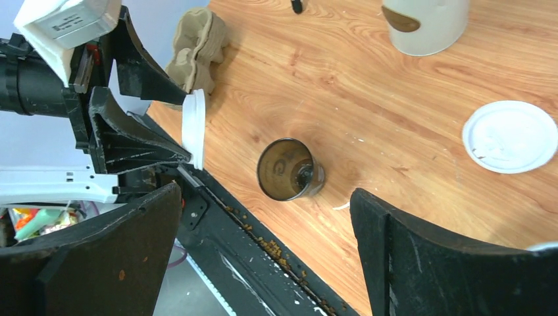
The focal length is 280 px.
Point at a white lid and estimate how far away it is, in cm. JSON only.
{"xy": [510, 130], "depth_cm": 34.9}
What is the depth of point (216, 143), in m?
0.593
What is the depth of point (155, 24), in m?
0.693
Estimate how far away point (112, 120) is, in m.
0.205
